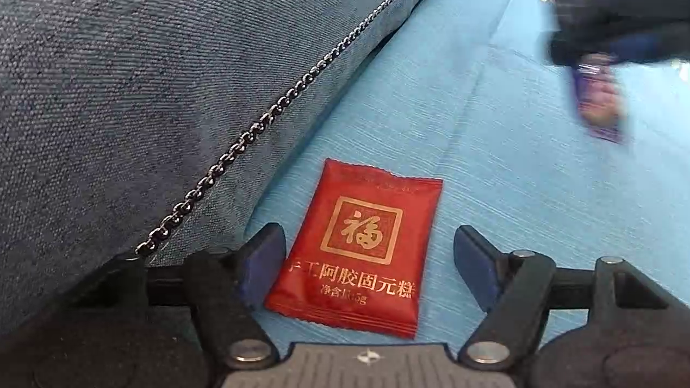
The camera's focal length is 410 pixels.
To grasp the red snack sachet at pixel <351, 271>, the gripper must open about 56 millimeters.
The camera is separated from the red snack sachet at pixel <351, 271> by 161 millimeters.
